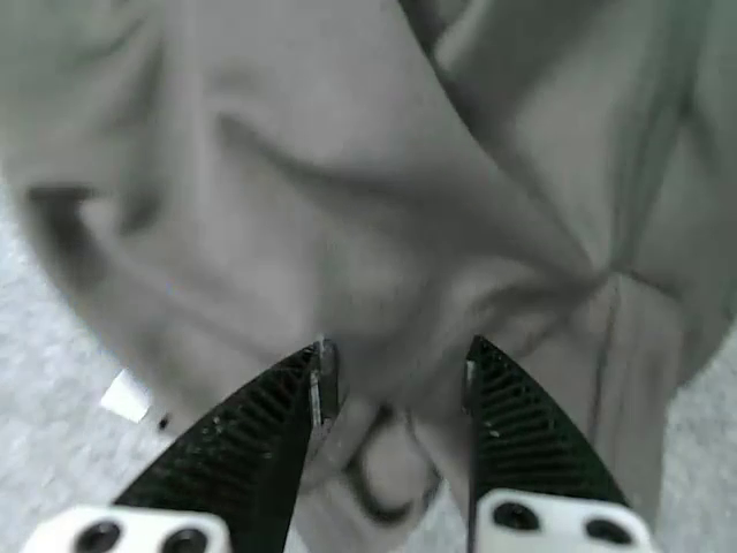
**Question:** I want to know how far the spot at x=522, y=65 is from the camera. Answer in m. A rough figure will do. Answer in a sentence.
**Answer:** I'd say 0.13 metres.

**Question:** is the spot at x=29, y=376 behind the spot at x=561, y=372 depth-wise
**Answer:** Yep

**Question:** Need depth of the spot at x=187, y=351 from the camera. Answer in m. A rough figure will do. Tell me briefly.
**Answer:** Maybe 0.15 metres.

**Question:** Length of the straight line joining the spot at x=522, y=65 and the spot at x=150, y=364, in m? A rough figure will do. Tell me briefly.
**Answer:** Best guess: 0.13 metres.

